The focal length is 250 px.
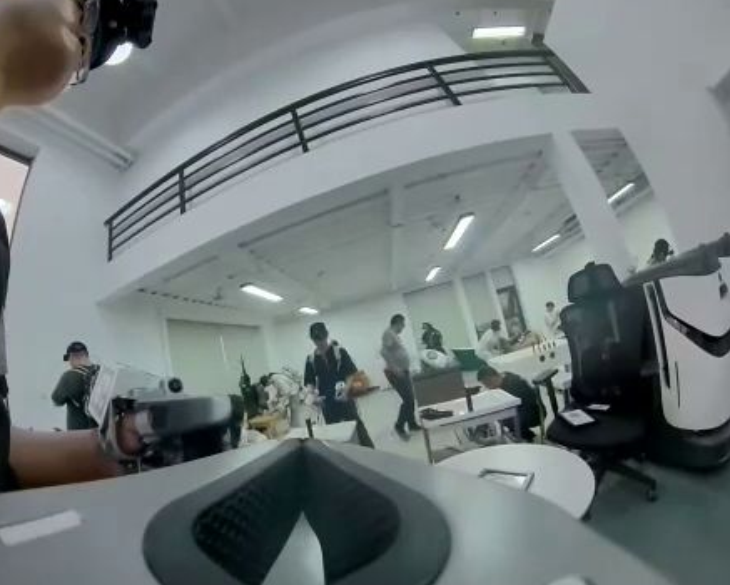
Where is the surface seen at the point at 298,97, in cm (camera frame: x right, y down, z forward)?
(-65.2, -225.8, 245.4)

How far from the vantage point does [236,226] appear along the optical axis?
199.4 cm

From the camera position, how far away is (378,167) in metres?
1.938

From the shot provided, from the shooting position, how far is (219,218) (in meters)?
2.031

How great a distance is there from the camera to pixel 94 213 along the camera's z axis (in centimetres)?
217.2

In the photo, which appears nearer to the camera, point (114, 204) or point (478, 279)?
point (114, 204)

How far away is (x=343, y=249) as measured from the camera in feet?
12.526

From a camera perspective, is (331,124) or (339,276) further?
(339,276)

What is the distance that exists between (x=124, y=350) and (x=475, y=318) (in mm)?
7223

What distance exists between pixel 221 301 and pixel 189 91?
3.719m

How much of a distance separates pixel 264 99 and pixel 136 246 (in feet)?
7.779

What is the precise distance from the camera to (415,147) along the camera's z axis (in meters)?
1.939

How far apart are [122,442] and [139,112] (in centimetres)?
453.1

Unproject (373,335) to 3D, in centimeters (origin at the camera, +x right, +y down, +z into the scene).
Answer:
(23.2, 109.7, 653.6)

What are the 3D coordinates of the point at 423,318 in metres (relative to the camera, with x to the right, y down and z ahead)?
(1.510, 0.653, 6.570)

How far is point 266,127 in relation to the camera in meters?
2.313

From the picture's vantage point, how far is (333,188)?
1950 mm

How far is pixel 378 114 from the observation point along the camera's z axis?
2.211 meters

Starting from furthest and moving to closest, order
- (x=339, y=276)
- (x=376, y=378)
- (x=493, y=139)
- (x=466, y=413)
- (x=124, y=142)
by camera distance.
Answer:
(x=376, y=378), (x=339, y=276), (x=124, y=142), (x=493, y=139), (x=466, y=413)

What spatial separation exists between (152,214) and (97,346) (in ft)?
6.015

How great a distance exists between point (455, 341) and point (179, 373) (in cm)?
613.9

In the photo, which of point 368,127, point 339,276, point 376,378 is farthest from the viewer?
point 376,378

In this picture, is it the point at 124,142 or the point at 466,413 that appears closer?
the point at 466,413
